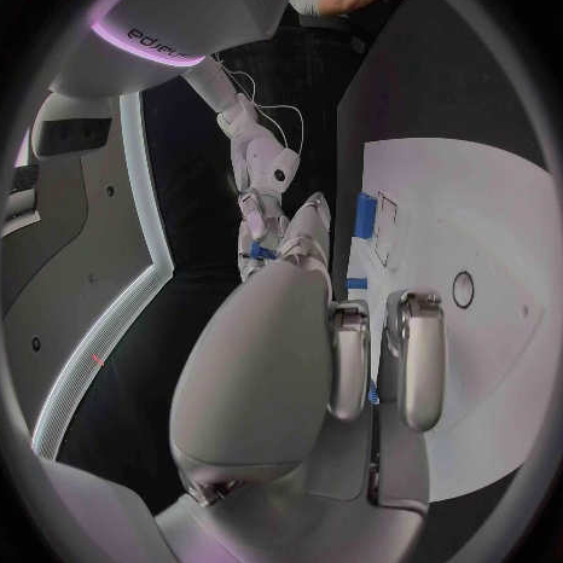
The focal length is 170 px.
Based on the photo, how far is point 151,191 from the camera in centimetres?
129.0

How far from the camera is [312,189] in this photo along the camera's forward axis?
1.102m

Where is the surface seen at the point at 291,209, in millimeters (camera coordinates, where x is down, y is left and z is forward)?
(-448, -78, 1213)

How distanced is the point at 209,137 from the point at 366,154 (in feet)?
4.347

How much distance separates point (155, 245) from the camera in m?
1.417

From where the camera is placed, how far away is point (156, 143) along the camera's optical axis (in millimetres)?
1104

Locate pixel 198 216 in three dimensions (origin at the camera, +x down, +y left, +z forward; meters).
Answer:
(-0.497, 0.791, 1.394)

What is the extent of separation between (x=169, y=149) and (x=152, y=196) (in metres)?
0.452

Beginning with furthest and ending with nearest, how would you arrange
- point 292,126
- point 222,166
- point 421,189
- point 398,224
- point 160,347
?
point 222,166
point 160,347
point 292,126
point 398,224
point 421,189

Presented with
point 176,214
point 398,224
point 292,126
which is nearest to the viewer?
point 398,224

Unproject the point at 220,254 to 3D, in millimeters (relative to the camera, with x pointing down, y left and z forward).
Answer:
(-217, 602, 1528)

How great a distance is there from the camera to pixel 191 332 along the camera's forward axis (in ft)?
3.458

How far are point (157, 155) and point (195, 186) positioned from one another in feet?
1.848

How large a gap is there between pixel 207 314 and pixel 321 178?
118.2 cm

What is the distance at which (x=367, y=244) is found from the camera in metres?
0.280

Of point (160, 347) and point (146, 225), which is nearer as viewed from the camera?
point (160, 347)

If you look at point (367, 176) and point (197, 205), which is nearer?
point (367, 176)

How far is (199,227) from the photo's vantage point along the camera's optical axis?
1443 millimetres

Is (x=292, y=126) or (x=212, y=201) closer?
(x=292, y=126)

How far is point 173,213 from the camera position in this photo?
56.16 inches

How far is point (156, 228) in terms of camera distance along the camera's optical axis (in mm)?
1415

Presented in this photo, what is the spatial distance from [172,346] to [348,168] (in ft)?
4.258

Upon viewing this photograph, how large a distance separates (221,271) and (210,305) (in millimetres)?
406
